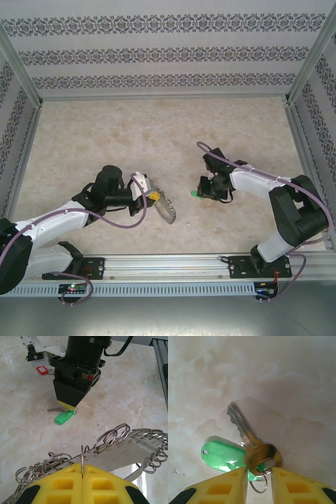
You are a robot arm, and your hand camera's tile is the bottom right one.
1. lateral/vertical alignment correction for the key at <248, 439>
Measure in mm.
7 to the left, 21 up
2. What is the forward (approach-axis) distance from the jaw tips to the key at <248, 439> in mm?
10
